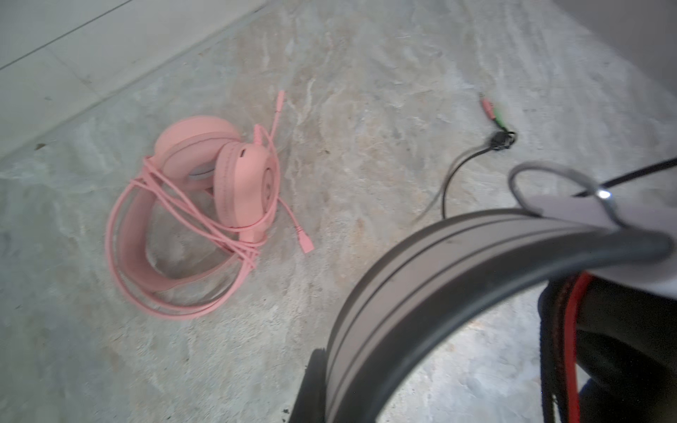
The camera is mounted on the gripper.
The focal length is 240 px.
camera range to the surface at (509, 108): 381 mm
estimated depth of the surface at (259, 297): 305 mm
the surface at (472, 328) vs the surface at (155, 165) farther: the surface at (472, 328)
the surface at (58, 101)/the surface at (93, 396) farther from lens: the surface at (58, 101)
